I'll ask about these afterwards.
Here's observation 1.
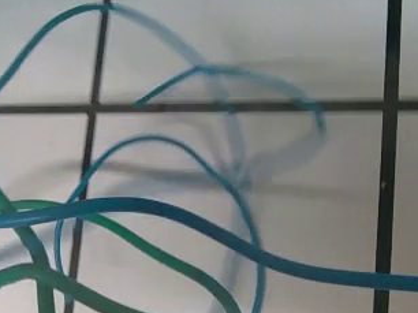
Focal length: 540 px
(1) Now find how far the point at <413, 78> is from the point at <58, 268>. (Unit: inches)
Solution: 5 in
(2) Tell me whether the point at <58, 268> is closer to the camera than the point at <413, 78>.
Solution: nope
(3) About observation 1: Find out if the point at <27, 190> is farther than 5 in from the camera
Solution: yep
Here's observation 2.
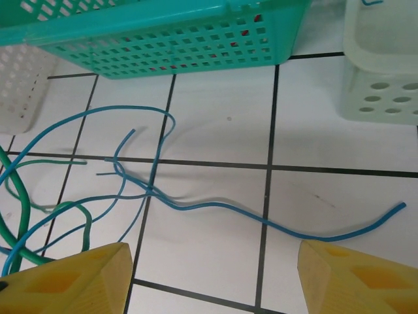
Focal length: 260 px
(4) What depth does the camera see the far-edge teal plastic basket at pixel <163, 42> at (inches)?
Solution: 7 in
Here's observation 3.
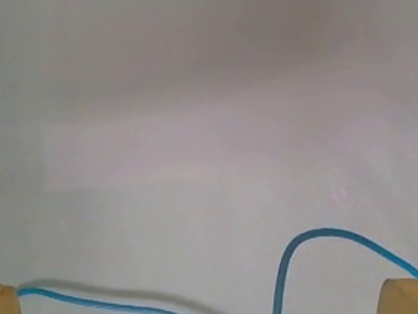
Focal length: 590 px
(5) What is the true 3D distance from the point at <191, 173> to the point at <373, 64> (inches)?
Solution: 3 in
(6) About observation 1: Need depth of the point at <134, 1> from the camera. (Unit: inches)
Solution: 8 in
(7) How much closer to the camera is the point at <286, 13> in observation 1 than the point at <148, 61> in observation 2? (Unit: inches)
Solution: 2 in
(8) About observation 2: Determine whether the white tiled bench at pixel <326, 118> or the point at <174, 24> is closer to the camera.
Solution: the point at <174, 24>
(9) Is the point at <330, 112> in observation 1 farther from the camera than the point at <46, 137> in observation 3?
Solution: nope
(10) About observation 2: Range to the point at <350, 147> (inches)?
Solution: 7 in
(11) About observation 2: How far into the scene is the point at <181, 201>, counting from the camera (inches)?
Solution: 8 in
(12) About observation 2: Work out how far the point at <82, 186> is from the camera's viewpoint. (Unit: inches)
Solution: 10 in
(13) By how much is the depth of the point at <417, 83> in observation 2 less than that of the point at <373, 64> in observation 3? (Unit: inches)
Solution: 2 in
